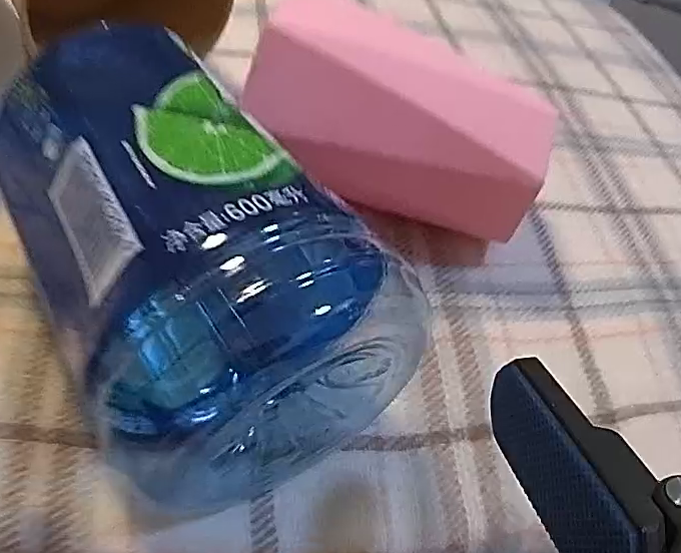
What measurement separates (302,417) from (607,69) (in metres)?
0.318

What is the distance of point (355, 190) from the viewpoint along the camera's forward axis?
0.645ft

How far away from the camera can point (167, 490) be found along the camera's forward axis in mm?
119

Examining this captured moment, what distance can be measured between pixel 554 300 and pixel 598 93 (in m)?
0.169

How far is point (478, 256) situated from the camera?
0.210m

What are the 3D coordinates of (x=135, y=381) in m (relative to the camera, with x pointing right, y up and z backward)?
(-0.034, -0.018, -0.100)

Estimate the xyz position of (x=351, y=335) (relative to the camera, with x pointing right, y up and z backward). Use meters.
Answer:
(0.002, -0.010, -0.109)

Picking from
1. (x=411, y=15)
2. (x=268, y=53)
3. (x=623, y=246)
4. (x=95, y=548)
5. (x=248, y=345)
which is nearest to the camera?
(x=248, y=345)

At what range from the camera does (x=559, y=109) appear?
29.2 cm

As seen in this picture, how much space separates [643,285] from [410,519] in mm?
134

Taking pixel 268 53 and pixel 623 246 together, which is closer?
pixel 268 53

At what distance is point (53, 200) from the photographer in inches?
4.62

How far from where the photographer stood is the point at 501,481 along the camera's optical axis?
15.6 centimetres

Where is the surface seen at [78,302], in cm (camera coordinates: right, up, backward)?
(-4.9, -0.6, -10.9)

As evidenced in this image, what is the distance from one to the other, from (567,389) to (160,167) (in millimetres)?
137

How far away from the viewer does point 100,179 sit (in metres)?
0.112

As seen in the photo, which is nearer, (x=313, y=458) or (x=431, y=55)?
(x=313, y=458)

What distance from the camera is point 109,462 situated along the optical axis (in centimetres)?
13.7

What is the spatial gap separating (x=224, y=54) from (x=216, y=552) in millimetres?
215

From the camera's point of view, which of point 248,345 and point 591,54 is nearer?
point 248,345

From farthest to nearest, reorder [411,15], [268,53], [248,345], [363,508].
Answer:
[411,15], [268,53], [363,508], [248,345]

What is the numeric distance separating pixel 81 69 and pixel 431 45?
0.361 feet

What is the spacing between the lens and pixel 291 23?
17.0cm
